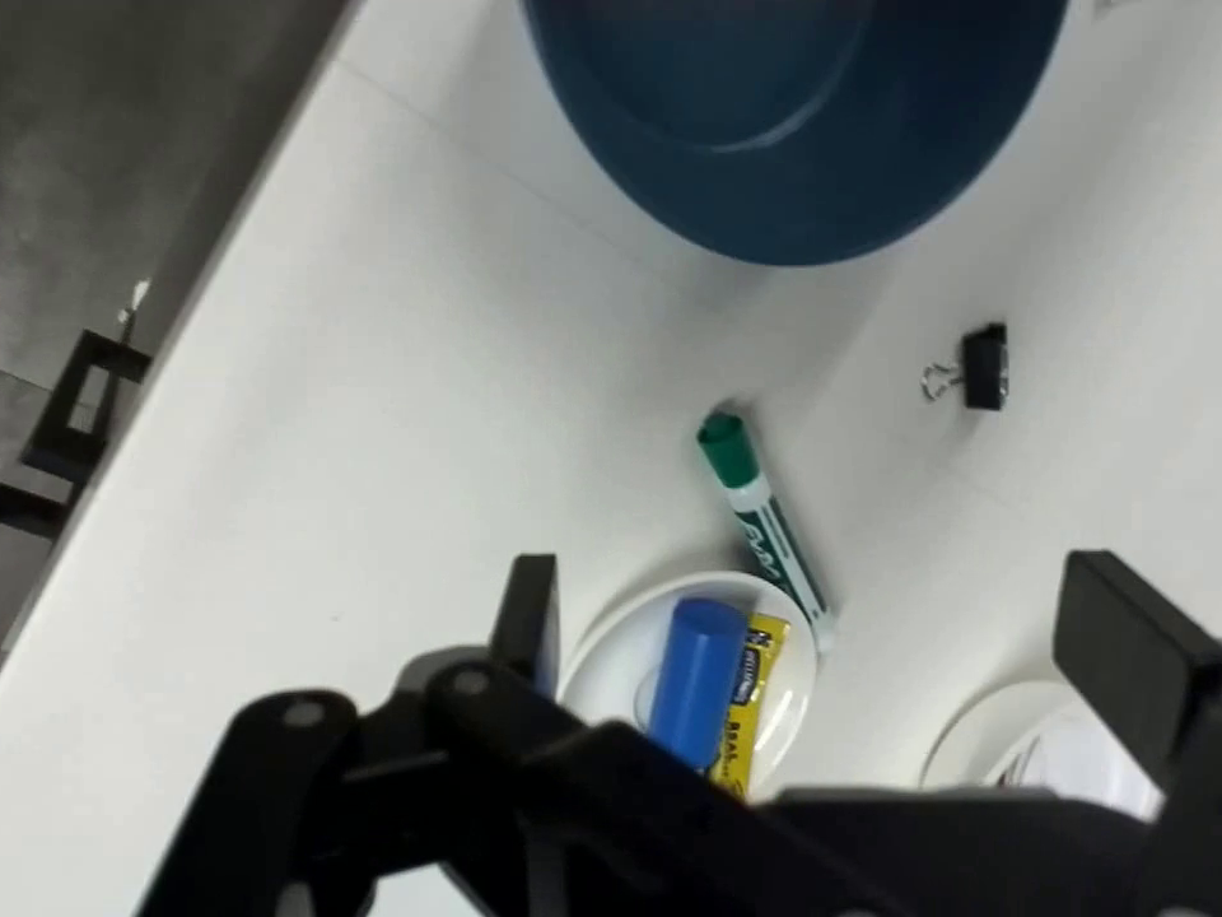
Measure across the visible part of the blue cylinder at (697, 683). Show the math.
True span ≈ 3.0 cm
Endpoints: (657, 674), (734, 692)
Span in pixels = √((734 − 657)² + (692 − 674)²) = 79 px
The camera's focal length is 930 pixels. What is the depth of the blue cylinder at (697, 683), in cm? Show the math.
Depth = focal length × true span / span in pixels = 930 × 3.0 / 79 = 35.3 cm
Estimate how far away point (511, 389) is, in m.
0.316
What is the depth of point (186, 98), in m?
0.991
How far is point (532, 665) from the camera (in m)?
0.125
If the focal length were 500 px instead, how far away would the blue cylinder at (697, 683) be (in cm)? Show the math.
Depth = focal length × true span / span in pixels = 500 × 3.0 / 79 = 19.0 cm
